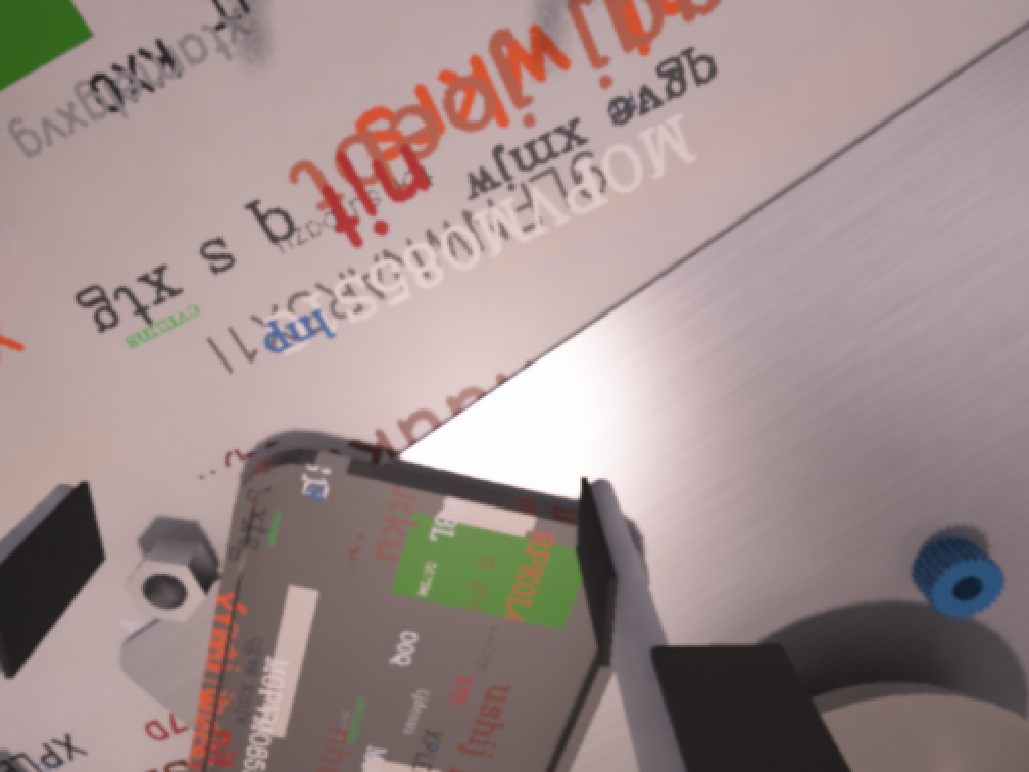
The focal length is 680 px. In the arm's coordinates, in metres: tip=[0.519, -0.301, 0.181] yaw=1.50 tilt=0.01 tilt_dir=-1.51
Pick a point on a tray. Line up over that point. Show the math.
Tray: at (393, 652)
Spot straight below the gripper: (416, 287)
Error right in the image ≈ -0.012 m
Error up in the image ≈ -0.150 m
Image right, in the arm's axes = (cos(yaw), sin(yaw)) = (cos(1.50), sin(1.50)) = (0.071, 0.997)
Image up, in the arm's axes = (-sin(yaw), cos(yaw)) = (-0.997, 0.071)
Move = error right · image right + error up · image up = -0.012 · (0.071, 0.997) + (-0.150) · (-0.997, 0.071) = (0.149, -0.023) m
Target = tip + move = (0.519, -0.301) + (0.149, -0.023) = (0.668, -0.324) m
Distance to move = √(0.149² + (-0.023)²) = 0.151 m
Lined up before the move (within 0.02 m)? 0.151 ≥ 0.02, so no
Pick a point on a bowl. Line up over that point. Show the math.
Bowl: at (944, 756)
Spot straight below the gripper: (416, 287)
Error right in the image ≈ 0.224 m
Error up in the image ≈ -0.208 m
Image right, in the arm's axes = (cos(yaw), sin(yaw)) = (cos(1.50), sin(1.50)) = (0.071, 0.997)
Image up, in the arm's axes = (-sin(yaw), cos(yaw)) = (-0.997, 0.071)
Move = error right · image right + error up · image up = 0.224 · (0.071, 0.997) + (-0.208) · (-0.997, 0.071) = (0.223, 0.209) m
Target = tip + move = (0.519, -0.301) + (0.223, 0.209) = (0.742, -0.092) m
Distance to move = √(0.223² + 0.209²) = 0.306 m
Lined up before the move (within 0.02 m)? 0.306 ≥ 0.02, so no
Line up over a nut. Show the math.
Nut: at (166, 591)
Spot straight below the gripper: (416, 287)
Error right in the image ≈ -0.097 m
Error up in the image ≈ -0.118 m
Image right, in the arm's axes = (cos(yaw), sin(yaw)) = (cos(1.50), sin(1.50)) = (0.071, 0.997)
Image up, in the arm's axes = (-sin(yaw), cos(yaw)) = (-0.997, 0.071)
Move = error right · image right + error up · image up = -0.097 · (0.071, 0.997) + (-0.118) · (-0.997, 0.071) = (0.111, -0.105) m
Target = tip + move = (0.519, -0.301) + (0.111, -0.105) = (0.630, -0.406) m
Distance to move = √(0.111² + (-0.105)²) = 0.153 m
Lined up before the move (within 0.02 m)? 0.153 ≥ 0.02, so no
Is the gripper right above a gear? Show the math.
Gear: at (952, 566)
Spot straight below the gripper: (416, 287)
Error right in the image ≈ 0.197 m
Error up in the image ≈ -0.101 m
Image right, in the arm's axes = (cos(yaw), sin(yaw)) = (cos(1.50), sin(1.50)) = (0.071, 0.997)
Image up, in the arm's axes = (-sin(yaw), cos(yaw)) = (-0.997, 0.071)
Move = error right · image right + error up · image up = 0.197 · (0.071, 0.997) + (-0.101) · (-0.997, 0.071) = (0.115, 0.189) m
Target = tip + move = (0.519, -0.301) + (0.115, 0.189) = (0.634, -0.112) m
Distance to move = √(0.115² + 0.189²) = 0.221 m
Lined up (within 0.02 m)? 0.221 ≥ 0.02, so no
